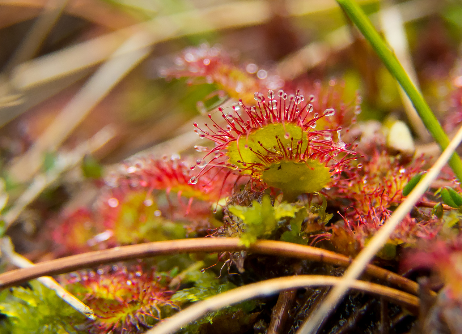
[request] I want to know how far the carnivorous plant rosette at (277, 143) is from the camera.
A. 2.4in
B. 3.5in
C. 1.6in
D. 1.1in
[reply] C. 1.6in
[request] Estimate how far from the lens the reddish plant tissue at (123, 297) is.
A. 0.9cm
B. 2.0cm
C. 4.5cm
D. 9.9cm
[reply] C. 4.5cm
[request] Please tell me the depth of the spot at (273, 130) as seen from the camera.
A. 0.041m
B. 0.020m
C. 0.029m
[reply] A. 0.041m
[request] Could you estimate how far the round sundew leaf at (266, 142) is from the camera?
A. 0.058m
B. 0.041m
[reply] B. 0.041m
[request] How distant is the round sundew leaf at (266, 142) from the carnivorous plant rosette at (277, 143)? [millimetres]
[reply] 1mm
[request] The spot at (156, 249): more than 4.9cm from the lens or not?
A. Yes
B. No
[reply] B. No
